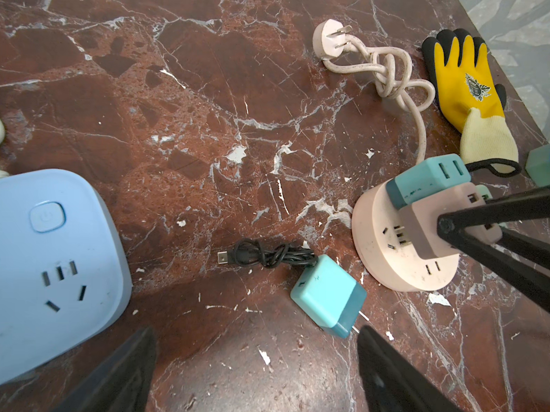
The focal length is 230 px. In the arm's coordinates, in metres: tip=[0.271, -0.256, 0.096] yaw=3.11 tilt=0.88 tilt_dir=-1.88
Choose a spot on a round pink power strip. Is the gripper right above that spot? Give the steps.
Round pink power strip: pixel (394, 259)
Where the gripper would land: (219, 323)
Error right in the picture ≈ 0.142 m
Error up in the picture ≈ 0.044 m
Picture right, in the arm's axes = (cos(yaw), sin(yaw)) = (cos(3.11), sin(3.11)) = (-1.000, 0.032)
Picture up, in the arm's axes = (-sin(yaw), cos(yaw)) = (-0.032, -1.000)
Move = error right · picture right + error up · picture up = 0.142 · (-1.000, 0.032) + 0.044 · (-0.032, -1.000) = (-0.143, -0.039) m
New position = tip + move = (0.271, -0.256) + (-0.143, -0.039) = (0.128, -0.295) m
Distance to move = √((-0.143)² + (-0.039)²) = 0.148 m
Lined up (within 0.02 m)? 0.148 ≥ 0.02, so no
